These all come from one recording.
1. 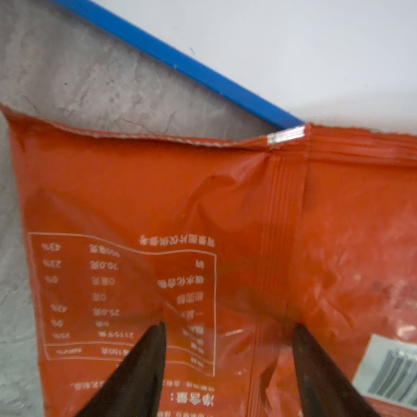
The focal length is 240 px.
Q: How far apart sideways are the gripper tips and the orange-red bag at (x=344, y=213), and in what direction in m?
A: right 0.041
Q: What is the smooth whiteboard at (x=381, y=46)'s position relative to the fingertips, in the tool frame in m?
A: right 0.046, up 0.095, forward 0.022
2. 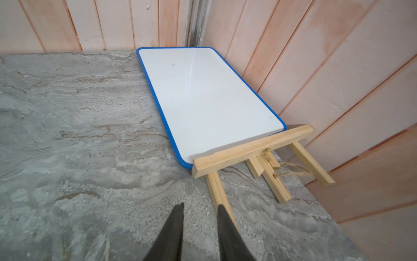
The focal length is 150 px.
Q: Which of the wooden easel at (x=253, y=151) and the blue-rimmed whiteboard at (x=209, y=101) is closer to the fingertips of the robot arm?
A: wooden easel
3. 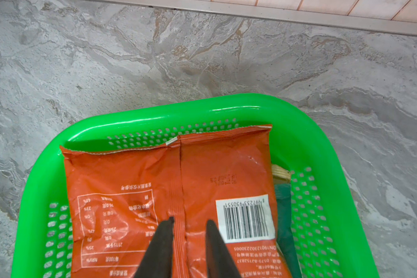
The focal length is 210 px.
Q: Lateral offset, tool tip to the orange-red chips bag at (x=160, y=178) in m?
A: left 0.027
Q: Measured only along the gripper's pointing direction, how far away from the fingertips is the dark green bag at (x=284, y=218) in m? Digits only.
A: 0.079
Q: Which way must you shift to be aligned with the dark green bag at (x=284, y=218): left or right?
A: right
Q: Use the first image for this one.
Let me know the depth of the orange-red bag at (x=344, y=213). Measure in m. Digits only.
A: 0.086
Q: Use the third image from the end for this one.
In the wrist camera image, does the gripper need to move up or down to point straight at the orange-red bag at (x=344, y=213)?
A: up
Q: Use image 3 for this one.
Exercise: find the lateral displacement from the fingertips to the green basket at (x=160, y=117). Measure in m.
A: left 0.028
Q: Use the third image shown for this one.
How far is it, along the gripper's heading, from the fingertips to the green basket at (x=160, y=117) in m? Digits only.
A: 0.111
